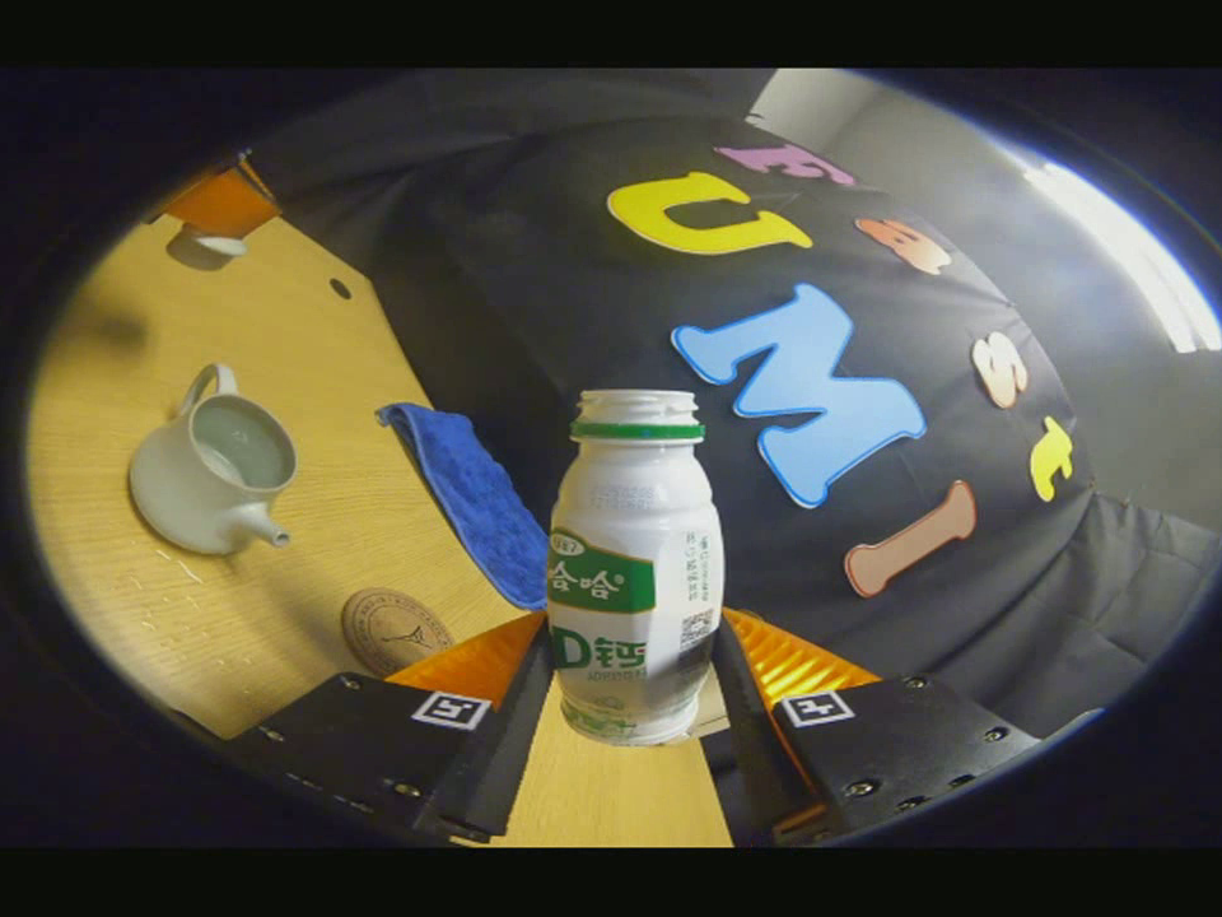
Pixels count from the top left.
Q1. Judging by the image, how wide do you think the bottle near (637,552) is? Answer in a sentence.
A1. Measured across, the bottle near (637,552) comes to 5.4 centimeters.

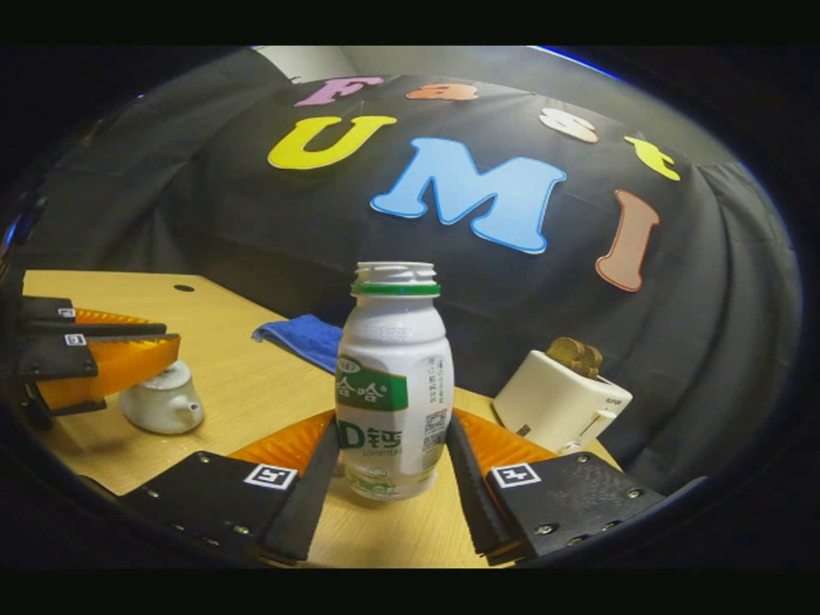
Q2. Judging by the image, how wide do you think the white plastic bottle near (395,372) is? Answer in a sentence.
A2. Measured across, the white plastic bottle near (395,372) comes to 5.3 centimeters.

